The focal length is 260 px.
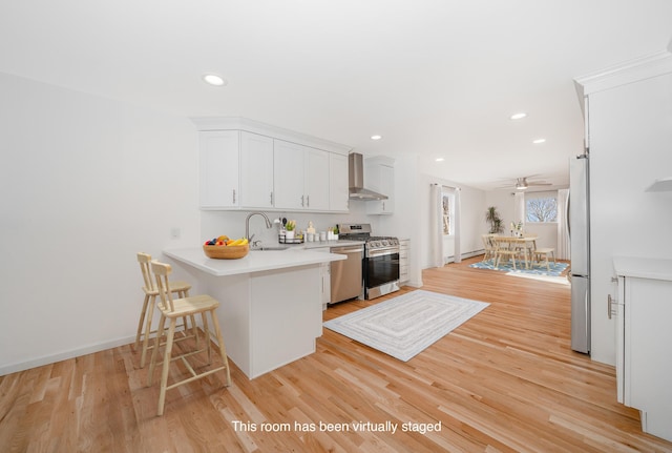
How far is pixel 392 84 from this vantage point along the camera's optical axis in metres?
2.30

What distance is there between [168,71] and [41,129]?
127cm

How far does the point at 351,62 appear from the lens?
1982mm

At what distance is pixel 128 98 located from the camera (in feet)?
8.34

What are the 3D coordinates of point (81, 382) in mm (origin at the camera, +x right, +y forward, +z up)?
(-1945, 1987, -1187)

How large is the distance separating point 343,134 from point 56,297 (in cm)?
348

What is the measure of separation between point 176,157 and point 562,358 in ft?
14.1

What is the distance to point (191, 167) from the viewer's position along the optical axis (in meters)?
3.04

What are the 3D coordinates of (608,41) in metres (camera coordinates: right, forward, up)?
(1.84, 1.75, 1.24)

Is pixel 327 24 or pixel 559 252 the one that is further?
pixel 559 252

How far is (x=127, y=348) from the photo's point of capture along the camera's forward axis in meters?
2.55

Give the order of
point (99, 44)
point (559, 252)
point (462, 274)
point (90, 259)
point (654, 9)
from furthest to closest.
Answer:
point (559, 252)
point (462, 274)
point (90, 259)
point (99, 44)
point (654, 9)

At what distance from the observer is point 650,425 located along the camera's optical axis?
145 cm

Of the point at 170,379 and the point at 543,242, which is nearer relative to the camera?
the point at 170,379

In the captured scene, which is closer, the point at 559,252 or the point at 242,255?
the point at 242,255

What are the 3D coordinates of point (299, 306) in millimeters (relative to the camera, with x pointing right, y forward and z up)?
(-320, 2297, -704)

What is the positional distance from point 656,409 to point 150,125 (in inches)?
176

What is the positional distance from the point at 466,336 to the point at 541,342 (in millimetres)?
693

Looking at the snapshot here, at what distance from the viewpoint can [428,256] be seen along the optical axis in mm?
7047

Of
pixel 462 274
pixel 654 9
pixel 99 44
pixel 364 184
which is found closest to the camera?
pixel 654 9

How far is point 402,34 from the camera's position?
168 cm

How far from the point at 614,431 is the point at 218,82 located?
363 cm

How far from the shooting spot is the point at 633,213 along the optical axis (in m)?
2.02
